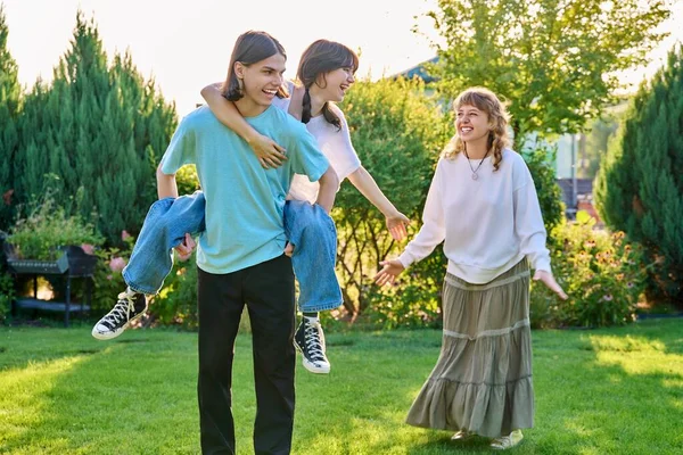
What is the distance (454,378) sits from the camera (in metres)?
5.22

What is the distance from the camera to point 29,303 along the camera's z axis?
34.7 ft

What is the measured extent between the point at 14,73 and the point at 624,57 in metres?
7.59

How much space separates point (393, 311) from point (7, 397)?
16.1ft

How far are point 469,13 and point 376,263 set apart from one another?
3.79 metres

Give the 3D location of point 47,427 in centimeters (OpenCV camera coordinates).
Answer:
(-158, 107, 543)

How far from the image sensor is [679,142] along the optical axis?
11.8 meters

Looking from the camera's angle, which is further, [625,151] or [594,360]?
[625,151]

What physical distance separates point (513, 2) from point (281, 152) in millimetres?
9801

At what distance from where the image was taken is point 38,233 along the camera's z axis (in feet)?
34.2

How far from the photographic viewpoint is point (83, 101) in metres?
11.6

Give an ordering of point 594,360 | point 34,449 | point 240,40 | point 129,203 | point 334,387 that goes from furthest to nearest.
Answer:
point 129,203, point 594,360, point 334,387, point 34,449, point 240,40

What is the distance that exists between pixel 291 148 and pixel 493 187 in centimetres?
159

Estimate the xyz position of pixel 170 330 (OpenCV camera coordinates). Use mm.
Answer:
(-1672, 1006, 9898)

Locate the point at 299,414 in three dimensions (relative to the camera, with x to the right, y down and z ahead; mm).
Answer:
(-242, 1091, 5906)

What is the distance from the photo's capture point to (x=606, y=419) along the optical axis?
581cm

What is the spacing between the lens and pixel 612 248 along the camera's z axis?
11281 millimetres

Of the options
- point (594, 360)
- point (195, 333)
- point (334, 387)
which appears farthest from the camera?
point (195, 333)

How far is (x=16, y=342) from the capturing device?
866 centimetres

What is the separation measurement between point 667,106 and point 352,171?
8.76 meters

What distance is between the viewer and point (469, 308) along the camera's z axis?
5.26m

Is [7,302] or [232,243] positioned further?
[7,302]

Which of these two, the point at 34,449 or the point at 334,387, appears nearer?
the point at 34,449
